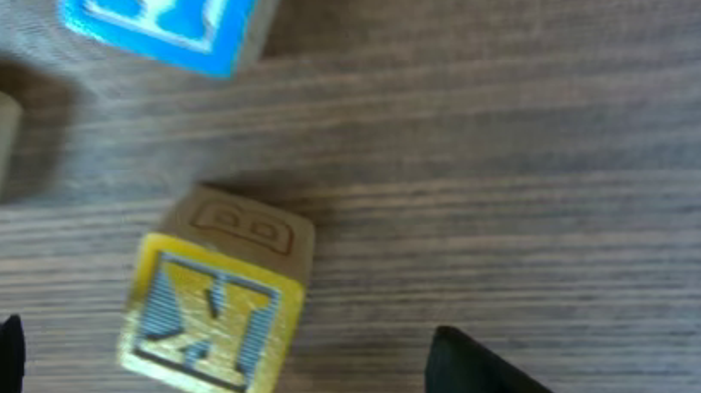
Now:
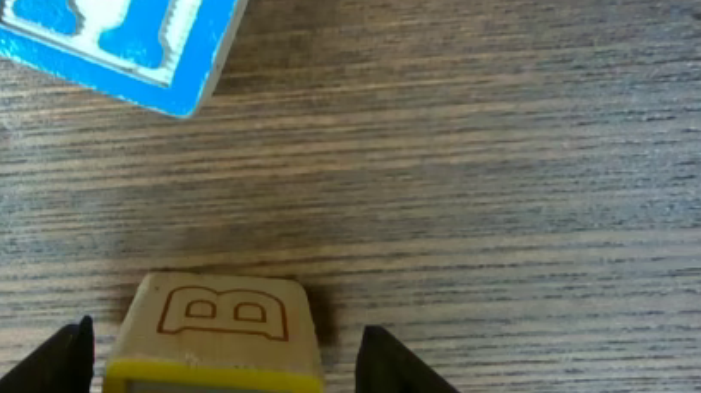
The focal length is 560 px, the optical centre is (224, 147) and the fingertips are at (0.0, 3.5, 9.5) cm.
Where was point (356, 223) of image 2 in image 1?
[382, 166]
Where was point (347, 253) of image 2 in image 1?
[376, 191]
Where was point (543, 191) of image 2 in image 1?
[555, 136]
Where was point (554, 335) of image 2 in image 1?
[568, 265]
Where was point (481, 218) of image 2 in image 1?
[497, 161]
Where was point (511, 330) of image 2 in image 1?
[527, 260]
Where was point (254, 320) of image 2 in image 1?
[266, 236]
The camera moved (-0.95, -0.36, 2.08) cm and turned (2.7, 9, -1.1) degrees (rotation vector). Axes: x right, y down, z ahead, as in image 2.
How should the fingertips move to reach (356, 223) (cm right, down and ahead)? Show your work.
Match in image 1: (382, 166)
Lens distortion: small
Without the rotation = (382, 166) rotated by (-2.7, -9, 1.1) degrees = (290, 194)
Parallax in x = 290 − 356 = -66 px
Pixels from centre = 290 − 224 = 66 px
Depth = (focal length × move right − pixels from centre × move ahead) / parallax = (560 × (-0.95) − 66 × 2.08) / (-66) = (-532 − 137.28) / (-66) = -669.28 / (-66) = 10.1 cm
Right of the camera = (x − centre x) × depth / focal length = (356 − 224) × 10.1 / 560 = 2.4 cm
Down from the camera = (y − centre y) × depth / focal length = (223 − 147) × 10.1 / 560 = 1.4 cm
Offset = (right, down, depth) − fingertips = (2.4, 1.4, 10.1) − (0.0, 3.5, 9.5) = (2.4, -2.1, 0.6) cm
Would the fingertips close on that exact spot? maybe
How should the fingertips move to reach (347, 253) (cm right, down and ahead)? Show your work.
Match in image 1: (376, 191)
Lens distortion: small
Without the rotation = (376, 191) rotated by (-2.7, -9, 1.1) degrees = (284, 218)
Parallax in x = 284 − 347 = -63 px
Pixels from centre = 284 − 224 = 60 px
Depth = (focal length × move right − pixels from centre × move ahead) / parallax = (560 × (-0.95) − 60 × 2.08) / (-63) = (-532 − 124.8) / (-63) = -656.8 / (-63) = 10.4 cm
Right of the camera = (x − centre x) × depth / focal length = (347 − 224) × 10.4 / 560 = 2.3 cm
Down from the camera = (y − centre y) × depth / focal length = (253 − 147) × 10.4 / 560 = 2.0 cm
Offset = (right, down, depth) − fingertips = (2.3, 2.0, 10.4) − (0.0, 3.5, 9.5) = (2.3, -1.5, 0.9) cm
Would the fingertips close on that exact spot? maybe
